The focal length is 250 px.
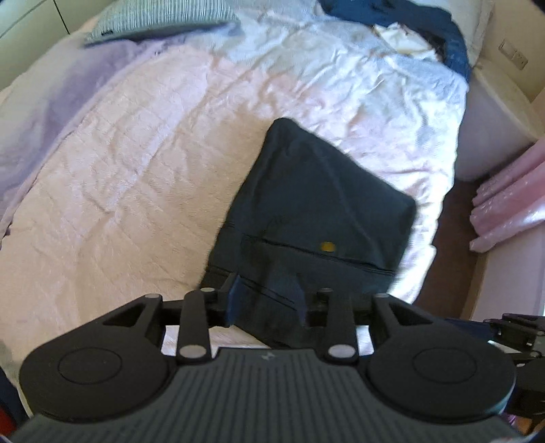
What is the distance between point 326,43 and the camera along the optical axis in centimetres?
53.9

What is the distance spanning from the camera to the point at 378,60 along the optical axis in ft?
1.709

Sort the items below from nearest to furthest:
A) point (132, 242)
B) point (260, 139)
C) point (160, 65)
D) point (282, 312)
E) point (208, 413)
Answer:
point (208, 413) → point (282, 312) → point (132, 242) → point (260, 139) → point (160, 65)

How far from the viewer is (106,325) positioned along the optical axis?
0.225 feet

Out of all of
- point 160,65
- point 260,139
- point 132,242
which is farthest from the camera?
point 160,65

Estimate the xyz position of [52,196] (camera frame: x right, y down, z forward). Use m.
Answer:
(-0.421, -0.045, 0.366)

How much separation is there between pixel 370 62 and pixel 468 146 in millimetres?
710

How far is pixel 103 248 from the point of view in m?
0.345

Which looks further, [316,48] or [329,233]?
[316,48]

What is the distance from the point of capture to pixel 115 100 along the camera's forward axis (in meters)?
0.462

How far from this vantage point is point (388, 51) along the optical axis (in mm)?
539

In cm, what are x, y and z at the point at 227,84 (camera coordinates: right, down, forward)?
(-8.5, -28.9, 48.9)

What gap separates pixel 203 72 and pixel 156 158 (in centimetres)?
25.1

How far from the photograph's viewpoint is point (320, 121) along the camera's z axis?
1.426 ft

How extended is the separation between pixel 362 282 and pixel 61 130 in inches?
25.43

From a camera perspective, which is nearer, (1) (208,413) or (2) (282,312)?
(1) (208,413)

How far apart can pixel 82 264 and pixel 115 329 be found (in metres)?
0.375

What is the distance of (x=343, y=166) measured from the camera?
35.6cm

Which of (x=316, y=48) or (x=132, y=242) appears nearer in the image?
(x=132, y=242)

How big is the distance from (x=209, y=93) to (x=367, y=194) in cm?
37.1

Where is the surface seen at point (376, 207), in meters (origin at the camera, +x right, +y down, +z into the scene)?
(0.152, -0.017, 0.334)

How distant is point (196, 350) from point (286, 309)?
0.241 metres

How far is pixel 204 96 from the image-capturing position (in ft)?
1.553
